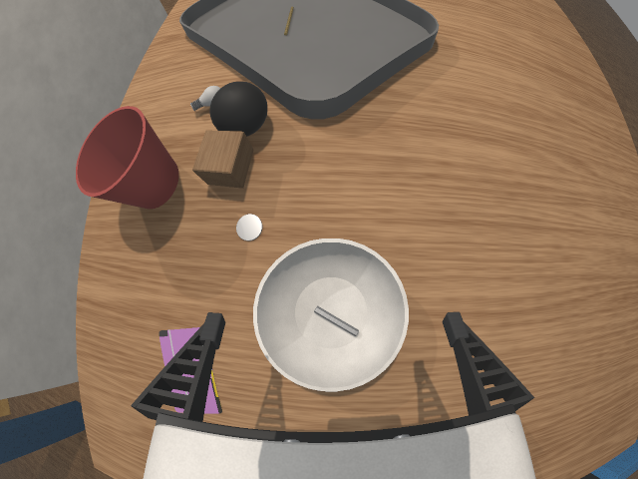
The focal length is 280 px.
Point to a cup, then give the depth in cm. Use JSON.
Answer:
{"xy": [115, 156], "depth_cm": 22.7}

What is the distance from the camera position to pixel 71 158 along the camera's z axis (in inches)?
17.93

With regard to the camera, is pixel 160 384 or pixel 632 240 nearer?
pixel 160 384

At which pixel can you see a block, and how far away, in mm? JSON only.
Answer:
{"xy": [223, 159], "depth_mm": 224}

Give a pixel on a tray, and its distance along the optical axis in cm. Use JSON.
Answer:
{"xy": [313, 46], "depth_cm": 28.7}

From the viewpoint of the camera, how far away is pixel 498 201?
0.242 m

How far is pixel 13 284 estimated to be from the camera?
1.008 feet

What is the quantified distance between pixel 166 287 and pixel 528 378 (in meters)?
0.378

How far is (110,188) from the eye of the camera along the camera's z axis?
0.175 m

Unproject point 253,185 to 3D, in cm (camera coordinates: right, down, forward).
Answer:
(-6.2, -5.2, 25.7)

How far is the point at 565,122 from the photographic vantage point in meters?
0.258

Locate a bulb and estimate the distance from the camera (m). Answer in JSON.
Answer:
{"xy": [204, 98], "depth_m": 0.260}

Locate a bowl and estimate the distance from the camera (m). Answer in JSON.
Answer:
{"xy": [341, 293], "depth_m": 0.230}

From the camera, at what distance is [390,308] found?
8.29 inches

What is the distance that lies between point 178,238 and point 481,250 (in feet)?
0.960

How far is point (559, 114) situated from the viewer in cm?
26.0

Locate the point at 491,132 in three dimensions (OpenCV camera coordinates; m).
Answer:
(0.194, -0.120, 0.257)

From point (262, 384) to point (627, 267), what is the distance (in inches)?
19.09

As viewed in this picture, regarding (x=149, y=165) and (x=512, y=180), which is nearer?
(x=149, y=165)

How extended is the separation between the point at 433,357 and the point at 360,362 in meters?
0.070

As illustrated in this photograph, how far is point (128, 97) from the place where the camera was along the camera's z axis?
0.297 meters

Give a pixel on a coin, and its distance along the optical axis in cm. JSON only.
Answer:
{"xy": [249, 227], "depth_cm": 24.7}

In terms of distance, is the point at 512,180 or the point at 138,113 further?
the point at 512,180
